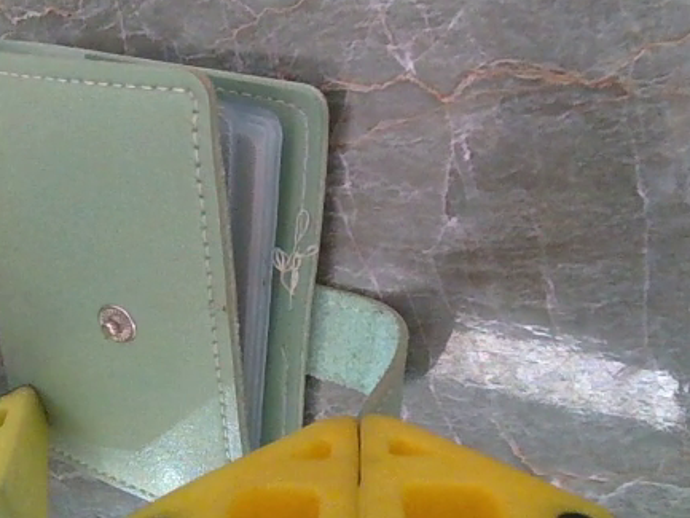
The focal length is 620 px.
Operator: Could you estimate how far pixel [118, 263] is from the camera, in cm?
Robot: It's 12.4 cm away.
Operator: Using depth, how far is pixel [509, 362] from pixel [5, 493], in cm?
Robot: My estimate is 10.4 cm.
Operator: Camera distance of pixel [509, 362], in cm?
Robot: Somewhere near 12.5 cm.
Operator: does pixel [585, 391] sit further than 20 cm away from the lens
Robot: no
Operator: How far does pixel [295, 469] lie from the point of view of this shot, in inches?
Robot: Estimated at 3.0 in.
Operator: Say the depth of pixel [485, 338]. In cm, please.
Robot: It's roughly 12.5 cm from the lens.
